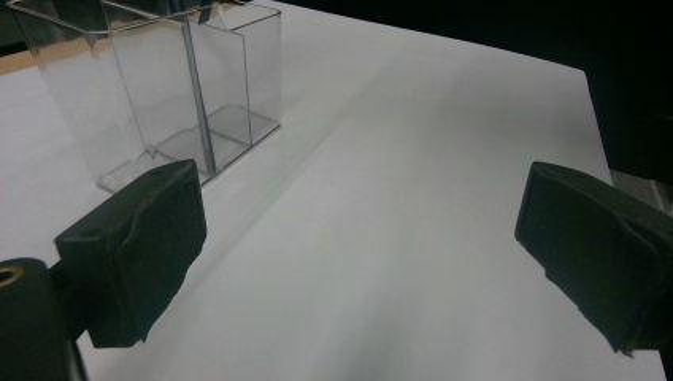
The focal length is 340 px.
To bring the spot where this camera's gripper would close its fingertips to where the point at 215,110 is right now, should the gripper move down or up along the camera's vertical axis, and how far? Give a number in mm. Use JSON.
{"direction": "up", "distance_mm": 53}

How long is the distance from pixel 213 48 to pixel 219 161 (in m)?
0.071

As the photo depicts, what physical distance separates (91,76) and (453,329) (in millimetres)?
199

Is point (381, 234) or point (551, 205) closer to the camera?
point (551, 205)

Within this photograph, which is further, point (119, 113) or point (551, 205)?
point (119, 113)

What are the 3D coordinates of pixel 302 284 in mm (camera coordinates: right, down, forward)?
(-16, 47, 170)

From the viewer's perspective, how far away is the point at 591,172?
0.885 ft

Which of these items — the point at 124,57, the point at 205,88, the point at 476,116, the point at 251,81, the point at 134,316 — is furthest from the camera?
the point at 476,116

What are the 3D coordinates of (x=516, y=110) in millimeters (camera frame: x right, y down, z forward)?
(183, -80, 344)

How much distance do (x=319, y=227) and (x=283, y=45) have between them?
1.023 feet

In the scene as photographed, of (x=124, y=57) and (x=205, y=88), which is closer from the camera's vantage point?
(x=124, y=57)

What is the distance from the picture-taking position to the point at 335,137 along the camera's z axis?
27.6 centimetres

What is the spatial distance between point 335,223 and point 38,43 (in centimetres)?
16.5

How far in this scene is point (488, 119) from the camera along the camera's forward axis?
322 mm

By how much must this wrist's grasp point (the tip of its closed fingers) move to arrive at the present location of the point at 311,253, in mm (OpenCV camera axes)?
(-23, 27, 73)

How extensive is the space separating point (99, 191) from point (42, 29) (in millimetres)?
95

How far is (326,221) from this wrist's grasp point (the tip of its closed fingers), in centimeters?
9.3

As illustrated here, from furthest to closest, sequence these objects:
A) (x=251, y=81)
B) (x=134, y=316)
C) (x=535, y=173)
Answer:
(x=251, y=81)
(x=535, y=173)
(x=134, y=316)

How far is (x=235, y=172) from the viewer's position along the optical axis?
9.11 inches

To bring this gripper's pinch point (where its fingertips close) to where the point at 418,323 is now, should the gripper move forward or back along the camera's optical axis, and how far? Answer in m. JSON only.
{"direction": "forward", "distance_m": 0.047}

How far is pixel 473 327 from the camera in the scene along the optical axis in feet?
0.524

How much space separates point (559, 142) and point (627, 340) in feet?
0.971

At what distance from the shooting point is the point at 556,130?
0.318 metres

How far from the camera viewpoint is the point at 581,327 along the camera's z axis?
164 mm

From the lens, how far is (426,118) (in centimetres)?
31.3

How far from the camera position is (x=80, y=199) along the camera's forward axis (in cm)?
20.1

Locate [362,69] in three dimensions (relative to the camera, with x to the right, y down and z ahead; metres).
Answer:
(0.032, -0.137, 0.390)
